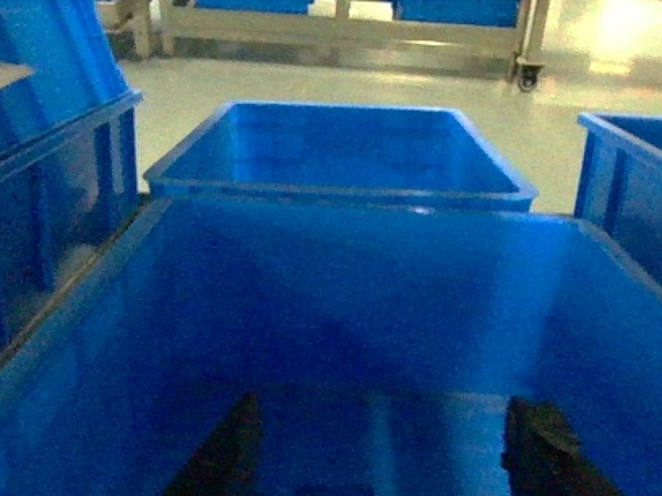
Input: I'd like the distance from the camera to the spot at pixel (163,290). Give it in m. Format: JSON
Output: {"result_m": 0.450}
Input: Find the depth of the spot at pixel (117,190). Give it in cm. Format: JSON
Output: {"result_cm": 82.6}
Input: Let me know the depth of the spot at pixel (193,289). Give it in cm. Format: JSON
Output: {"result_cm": 49.9}
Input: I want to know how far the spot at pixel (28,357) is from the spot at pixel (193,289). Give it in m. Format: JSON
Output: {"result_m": 0.231}
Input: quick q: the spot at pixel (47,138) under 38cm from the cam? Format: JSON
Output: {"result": false}
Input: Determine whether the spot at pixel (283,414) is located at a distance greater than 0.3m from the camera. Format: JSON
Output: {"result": true}
